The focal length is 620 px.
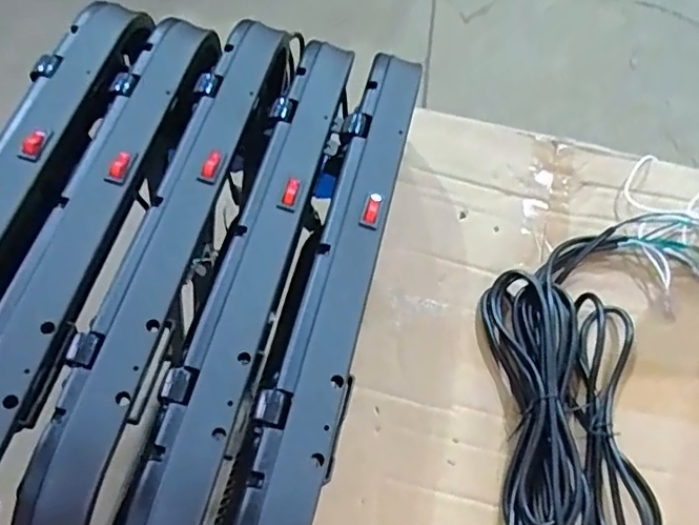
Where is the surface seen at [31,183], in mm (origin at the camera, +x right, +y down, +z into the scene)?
(-233, -57, 460)

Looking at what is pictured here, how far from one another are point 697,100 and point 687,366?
1.81m

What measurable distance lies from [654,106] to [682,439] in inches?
71.65

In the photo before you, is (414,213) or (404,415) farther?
(414,213)

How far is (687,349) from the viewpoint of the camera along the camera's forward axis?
1.821ft

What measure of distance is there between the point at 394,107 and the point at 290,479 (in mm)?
291

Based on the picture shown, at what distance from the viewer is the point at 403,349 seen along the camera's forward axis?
21.77 inches

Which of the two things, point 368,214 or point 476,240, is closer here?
point 368,214

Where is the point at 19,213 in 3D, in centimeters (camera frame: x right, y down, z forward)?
(-23.6, -3.5, 44.9)

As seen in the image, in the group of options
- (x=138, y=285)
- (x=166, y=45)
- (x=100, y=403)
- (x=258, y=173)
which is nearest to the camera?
(x=100, y=403)

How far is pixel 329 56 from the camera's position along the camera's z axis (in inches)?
20.64

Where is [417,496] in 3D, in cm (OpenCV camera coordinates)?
(5.5, 18.9, 48.9)

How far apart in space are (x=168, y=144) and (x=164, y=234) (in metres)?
0.10

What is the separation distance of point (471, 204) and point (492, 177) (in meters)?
0.04

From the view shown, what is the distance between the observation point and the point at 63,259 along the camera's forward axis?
0.42m

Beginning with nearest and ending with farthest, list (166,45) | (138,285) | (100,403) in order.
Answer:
(100,403), (138,285), (166,45)

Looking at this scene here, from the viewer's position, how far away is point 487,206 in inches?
24.86

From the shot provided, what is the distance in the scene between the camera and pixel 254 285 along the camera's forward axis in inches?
16.48

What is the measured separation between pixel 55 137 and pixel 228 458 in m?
0.28

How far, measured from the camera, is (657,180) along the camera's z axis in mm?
644

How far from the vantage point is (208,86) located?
0.50m

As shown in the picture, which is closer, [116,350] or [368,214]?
[116,350]

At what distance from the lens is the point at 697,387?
53.5 centimetres
